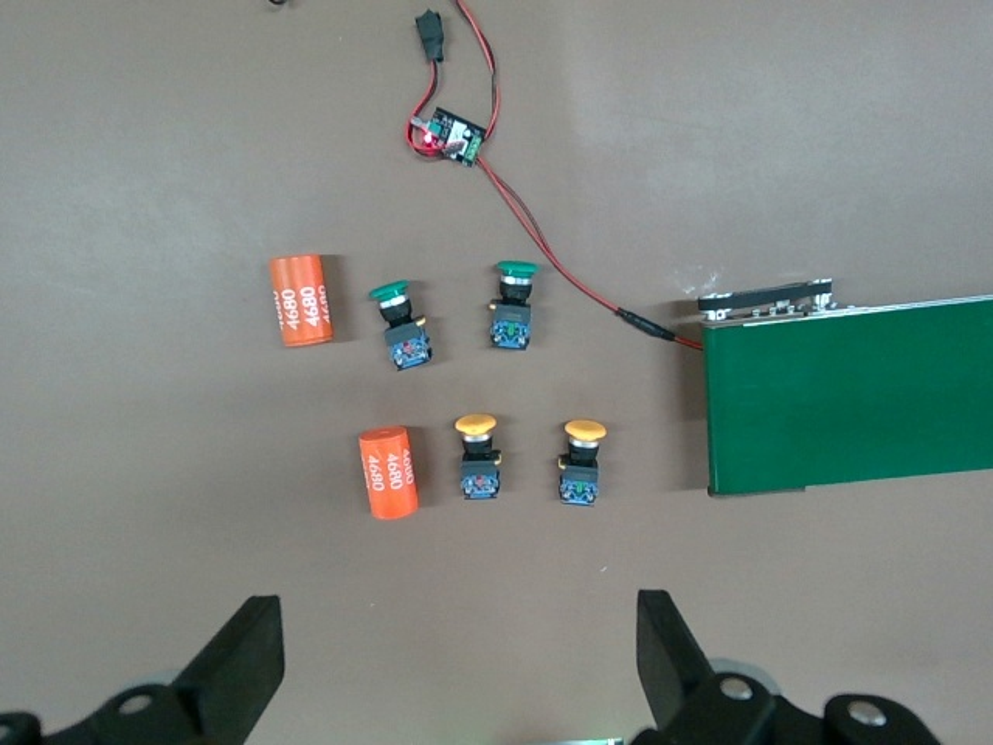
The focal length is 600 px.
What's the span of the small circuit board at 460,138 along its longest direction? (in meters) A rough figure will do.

0.05 meters

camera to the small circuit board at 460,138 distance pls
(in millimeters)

530 millimeters

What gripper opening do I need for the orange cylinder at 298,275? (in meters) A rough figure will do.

0.04 meters

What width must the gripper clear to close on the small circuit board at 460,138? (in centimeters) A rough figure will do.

3 centimeters

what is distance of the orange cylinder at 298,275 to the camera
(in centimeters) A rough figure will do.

53 centimeters

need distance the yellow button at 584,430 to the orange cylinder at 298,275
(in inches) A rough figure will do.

12 inches

